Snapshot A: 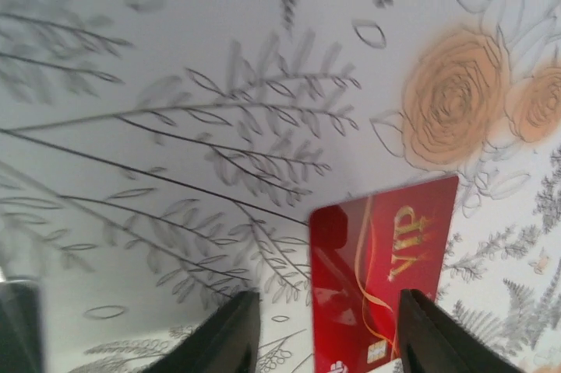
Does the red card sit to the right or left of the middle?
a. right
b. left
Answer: a
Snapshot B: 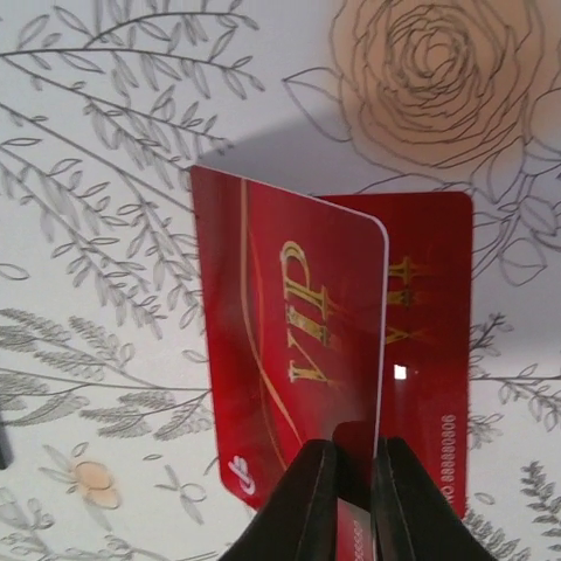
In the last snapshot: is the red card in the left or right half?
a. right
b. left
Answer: a
